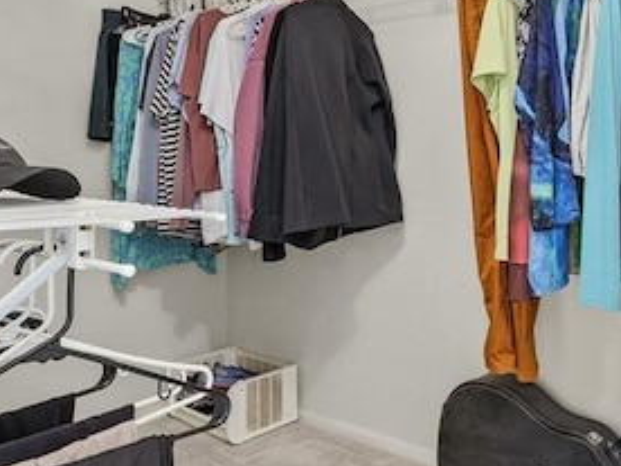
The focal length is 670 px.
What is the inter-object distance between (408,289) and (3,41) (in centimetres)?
165

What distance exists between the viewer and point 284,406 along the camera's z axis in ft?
9.12

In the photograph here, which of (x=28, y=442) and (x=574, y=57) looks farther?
(x=574, y=57)

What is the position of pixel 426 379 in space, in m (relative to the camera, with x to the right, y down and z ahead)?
(0.41, 0.50, 2.37)

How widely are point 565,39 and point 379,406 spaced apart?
1.58 meters

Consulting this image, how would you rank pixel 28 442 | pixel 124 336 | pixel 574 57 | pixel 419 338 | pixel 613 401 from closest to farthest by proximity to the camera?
1. pixel 28 442
2. pixel 574 57
3. pixel 613 401
4. pixel 419 338
5. pixel 124 336

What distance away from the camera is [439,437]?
83.1 inches

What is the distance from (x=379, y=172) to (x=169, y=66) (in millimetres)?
821

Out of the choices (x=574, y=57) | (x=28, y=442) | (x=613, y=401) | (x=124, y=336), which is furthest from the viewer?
(x=124, y=336)

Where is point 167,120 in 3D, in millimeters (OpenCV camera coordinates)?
(-471, -395, 2429)

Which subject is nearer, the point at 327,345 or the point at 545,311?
the point at 545,311

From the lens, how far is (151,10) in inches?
114

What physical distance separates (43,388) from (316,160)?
4.58 feet

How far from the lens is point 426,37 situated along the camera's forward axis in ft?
7.27

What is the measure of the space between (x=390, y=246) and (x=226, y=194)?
0.60 m

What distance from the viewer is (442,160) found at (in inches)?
87.7

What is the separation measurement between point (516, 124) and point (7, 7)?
1913mm

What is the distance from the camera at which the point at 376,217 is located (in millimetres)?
2188

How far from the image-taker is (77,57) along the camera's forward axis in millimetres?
2708

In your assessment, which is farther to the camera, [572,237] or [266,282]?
[266,282]

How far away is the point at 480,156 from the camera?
169 centimetres

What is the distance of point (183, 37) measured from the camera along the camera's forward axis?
7.71ft

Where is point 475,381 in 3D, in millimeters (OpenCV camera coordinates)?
(505, 445, 2032)
